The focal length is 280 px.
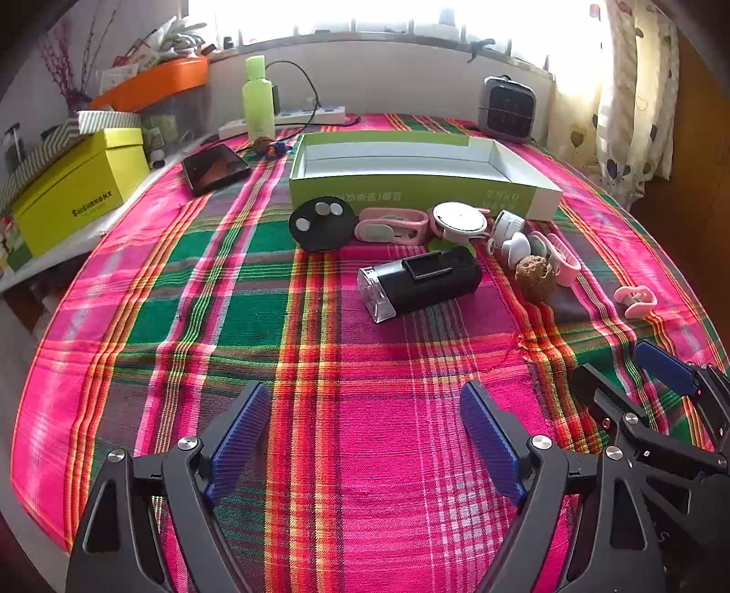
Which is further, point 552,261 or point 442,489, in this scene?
point 552,261

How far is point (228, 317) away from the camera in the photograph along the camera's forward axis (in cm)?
14.7

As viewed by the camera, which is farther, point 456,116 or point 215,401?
point 456,116

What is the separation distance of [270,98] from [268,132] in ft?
0.20

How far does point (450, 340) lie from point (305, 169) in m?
0.24

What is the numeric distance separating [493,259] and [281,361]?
0.15 m

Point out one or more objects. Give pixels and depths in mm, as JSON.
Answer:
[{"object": "flashlight", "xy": [422, 281], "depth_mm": 138}]

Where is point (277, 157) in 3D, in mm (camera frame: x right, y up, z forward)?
(-112, 196, 310)

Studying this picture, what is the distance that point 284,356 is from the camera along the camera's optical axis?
0.432 ft

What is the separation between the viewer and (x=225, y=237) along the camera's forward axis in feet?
0.65

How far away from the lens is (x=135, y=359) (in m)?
0.12

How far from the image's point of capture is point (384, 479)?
0.311 feet

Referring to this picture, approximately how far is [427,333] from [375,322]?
0.090ft

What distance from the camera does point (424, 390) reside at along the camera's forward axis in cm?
12.0

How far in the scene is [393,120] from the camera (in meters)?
0.47

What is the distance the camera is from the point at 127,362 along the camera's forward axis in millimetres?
123

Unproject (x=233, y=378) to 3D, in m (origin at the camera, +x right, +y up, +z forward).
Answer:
(-0.063, -0.033, 0.122)

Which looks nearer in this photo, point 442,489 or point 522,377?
point 442,489
